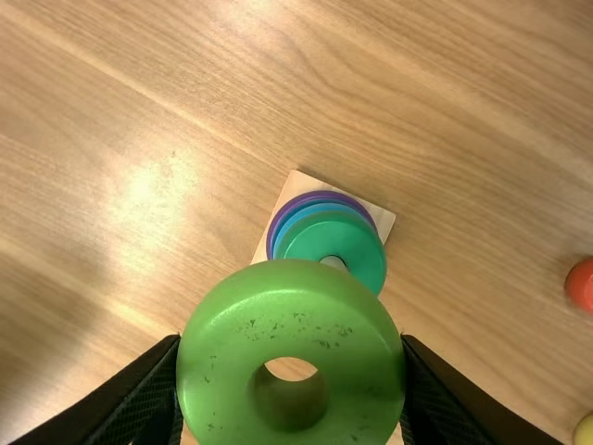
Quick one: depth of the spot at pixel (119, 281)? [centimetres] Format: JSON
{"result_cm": 28.9}
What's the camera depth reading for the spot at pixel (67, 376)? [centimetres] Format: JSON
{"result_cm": 30.1}
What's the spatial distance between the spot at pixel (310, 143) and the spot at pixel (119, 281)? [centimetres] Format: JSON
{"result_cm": 18.8}
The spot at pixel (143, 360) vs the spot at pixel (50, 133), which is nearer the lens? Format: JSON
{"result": "spot at pixel (143, 360)"}
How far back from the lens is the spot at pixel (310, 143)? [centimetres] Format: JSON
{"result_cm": 27.2}
